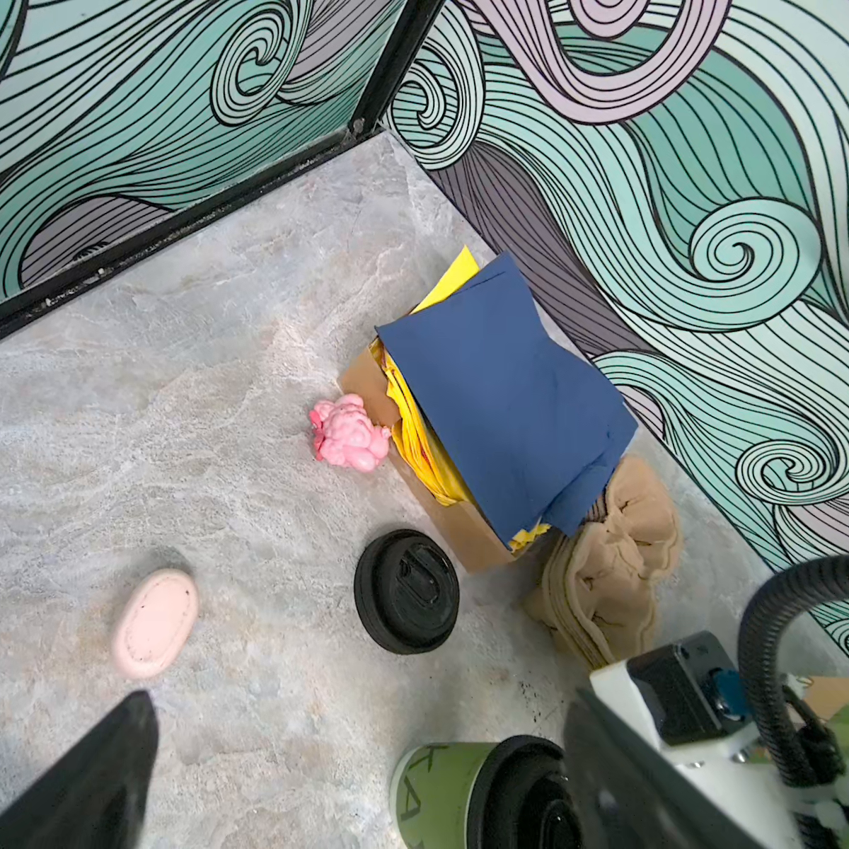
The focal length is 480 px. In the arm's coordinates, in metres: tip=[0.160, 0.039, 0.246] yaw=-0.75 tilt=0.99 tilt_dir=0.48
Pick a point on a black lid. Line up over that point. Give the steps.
Black lid: pixel (406, 591)
Spot straight below the gripper: (174, 691)
Gap right in the picture ~ 0.152 m
Gap up in the picture ~ 0.061 m
Picture right, in the arm's axes = (cos(yaw), sin(yaw)) = (cos(-0.75), sin(-0.75)) = (0.732, -0.682)
Picture up, in the arm's axes = (-sin(yaw), cos(yaw)) = (0.682, 0.732)
Move = gap right * picture right + gap up * picture up = 0.152 * (0.732, -0.682) + 0.061 * (0.682, 0.732) = (0.153, -0.059) m
New position = tip + move = (0.160, 0.039) + (0.153, -0.059) = (0.313, -0.020) m
Distance to move = sqrt(0.153**2 + (-0.059)**2) = 0.164 m
Lined up before the move (within 0.02 m)? 0.164 >= 0.02, so no
